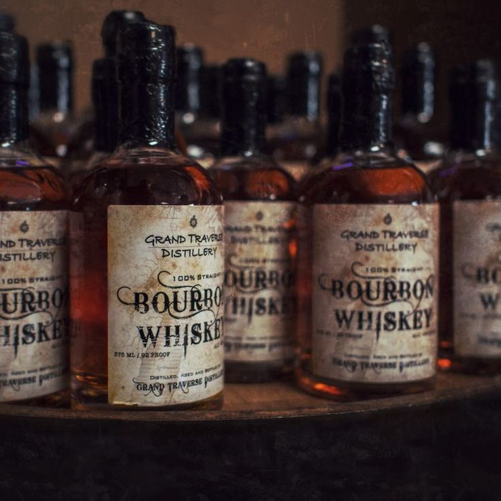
closer one? the whiskey bottle seen at (x=147, y=254) / the surface at (x=448, y=296)

whiskey bottle seen at (x=147, y=254)

Camera-to-black wax seal on bottle neck seen at (x=146, y=84) range, in inches? Roughly is fine. Digits only.

22

Compute the depth of the cream-colored label seen at (x=165, y=303) in camera coordinates. Report lengths in inches. Roughly is fine. Digits only.

21

I'd like the distance from the camera to the surface at (x=152, y=386). Report lengths in inches. Roughly is fine. Digits only.

21

Give me the depth of the surface at (x=107, y=39). Report lengths in inches. Roughly is fine. Digits only.

23

What's the depth to the surface at (x=69, y=340), in inches? Roughly is fine. Digits only.

23

